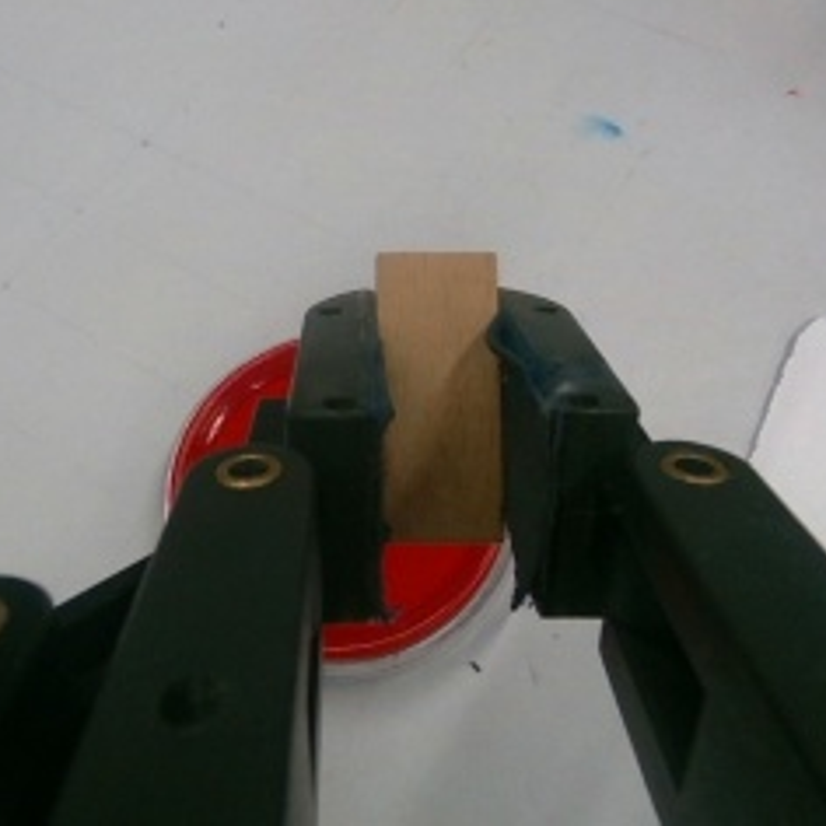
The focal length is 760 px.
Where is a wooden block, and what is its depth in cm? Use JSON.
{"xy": [435, 288], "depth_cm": 10.1}
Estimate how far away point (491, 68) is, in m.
0.237
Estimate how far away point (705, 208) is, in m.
0.213
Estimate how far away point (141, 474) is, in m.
0.186
